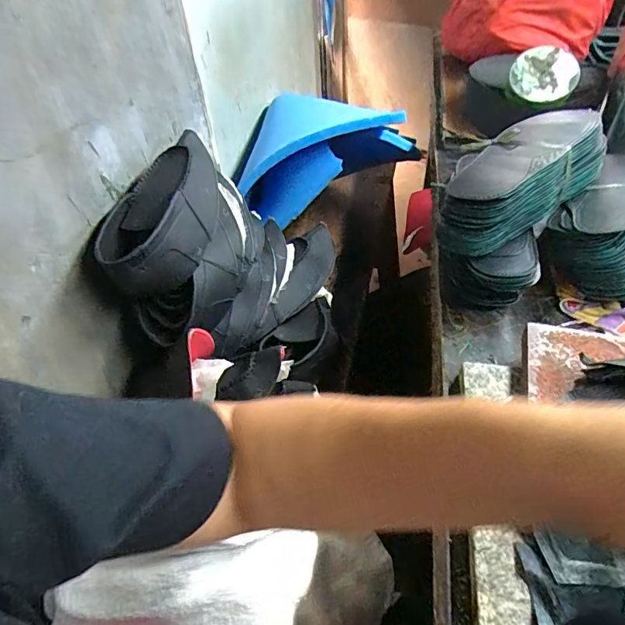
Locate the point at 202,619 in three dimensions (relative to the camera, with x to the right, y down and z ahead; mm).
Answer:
(-105, 293, 413)

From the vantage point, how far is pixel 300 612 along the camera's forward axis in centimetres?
45.8

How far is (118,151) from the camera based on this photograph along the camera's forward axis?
2.189 feet

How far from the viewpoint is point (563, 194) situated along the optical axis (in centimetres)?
52.5

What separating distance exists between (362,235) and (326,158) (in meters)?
0.367

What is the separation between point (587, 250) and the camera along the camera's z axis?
0.484 m

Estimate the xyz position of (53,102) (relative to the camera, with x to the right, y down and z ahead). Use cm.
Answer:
(-30.5, -24.6, 53.8)

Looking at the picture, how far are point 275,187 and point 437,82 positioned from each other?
0.513 meters

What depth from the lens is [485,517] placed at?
0.197 meters

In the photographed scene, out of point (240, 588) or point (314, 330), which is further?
point (314, 330)

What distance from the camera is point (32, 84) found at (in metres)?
0.512

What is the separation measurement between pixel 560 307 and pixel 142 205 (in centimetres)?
56.6

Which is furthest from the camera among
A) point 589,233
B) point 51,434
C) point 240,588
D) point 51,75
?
point 51,75

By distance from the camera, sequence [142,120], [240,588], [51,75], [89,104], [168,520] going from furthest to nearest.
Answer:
[142,120], [89,104], [51,75], [240,588], [168,520]

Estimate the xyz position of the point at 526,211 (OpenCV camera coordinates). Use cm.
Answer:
(22.8, -10.8, 48.1)

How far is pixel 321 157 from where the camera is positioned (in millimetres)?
848

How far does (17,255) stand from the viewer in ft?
1.700

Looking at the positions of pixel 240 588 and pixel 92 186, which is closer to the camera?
pixel 240 588

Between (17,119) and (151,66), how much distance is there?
317 millimetres

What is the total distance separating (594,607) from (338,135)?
0.770 meters

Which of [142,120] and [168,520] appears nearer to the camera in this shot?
[168,520]

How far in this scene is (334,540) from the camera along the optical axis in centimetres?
49.8

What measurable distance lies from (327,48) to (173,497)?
2558mm
